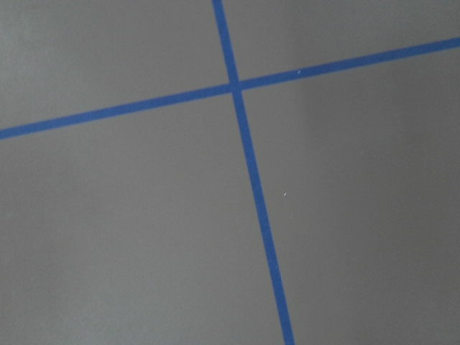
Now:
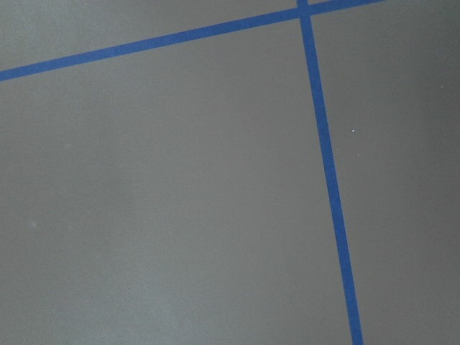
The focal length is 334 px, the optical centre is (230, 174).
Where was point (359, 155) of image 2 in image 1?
[291, 216]
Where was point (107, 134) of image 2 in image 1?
[50, 204]
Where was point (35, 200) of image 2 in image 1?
out of view
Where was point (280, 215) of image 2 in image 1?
[222, 276]
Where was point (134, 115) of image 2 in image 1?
[76, 185]
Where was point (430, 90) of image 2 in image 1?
[350, 156]
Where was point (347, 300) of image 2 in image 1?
out of view
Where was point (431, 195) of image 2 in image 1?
[357, 250]
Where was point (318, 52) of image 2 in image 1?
[249, 124]
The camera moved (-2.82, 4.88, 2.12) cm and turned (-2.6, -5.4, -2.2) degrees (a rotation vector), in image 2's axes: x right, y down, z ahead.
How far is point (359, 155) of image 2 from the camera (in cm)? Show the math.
In image 1: (291, 216)
Lens distortion: small
Corrected for the turn = (291, 216) rotated by (2.6, 5.4, 2.2) degrees = (322, 204)
Parallax in y = 204 - 155 = 49 px
Pixels from centre = 204 - 174 = 30 px
Depth = (focal length * move down - pixels from centre * move ahead) / parallax = (334 * 4.88 - 30 * 2.12) / 49 = (1629.92 - 63.6) / 49 = 1566.32 / 49 = 32.0 cm
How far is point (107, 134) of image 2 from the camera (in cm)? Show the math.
In image 1: (50, 204)
Lens distortion: small
Corrected for the turn = (50, 204) rotated by (2.6, 5.4, 2.2) degrees = (88, 182)
Parallax in y = 182 - 134 = 48 px
Pixels from centre = 182 - 174 = 8 px
Depth = (focal length * move down - pixels from centre * move ahead) / parallax = (334 * 4.88 - 8 * 2.12) / 48 = (1629.92 - 16.96) / 48 = 1612.96 / 48 = 33.6 cm
